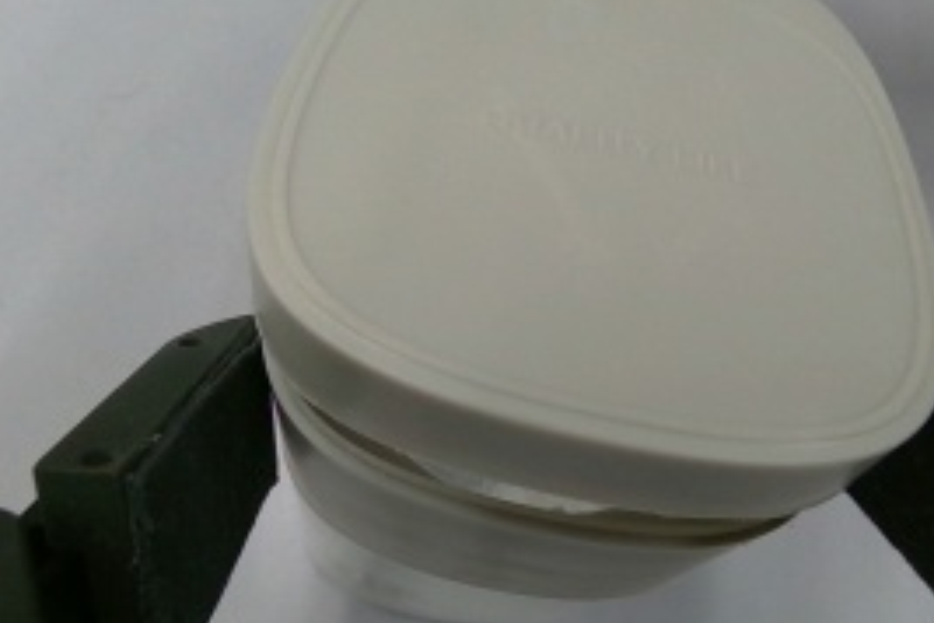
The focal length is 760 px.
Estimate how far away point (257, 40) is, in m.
0.24
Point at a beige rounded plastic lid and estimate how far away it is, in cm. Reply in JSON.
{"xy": [599, 295], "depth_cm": 7.1}
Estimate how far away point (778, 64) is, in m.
0.09
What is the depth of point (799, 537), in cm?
19.6
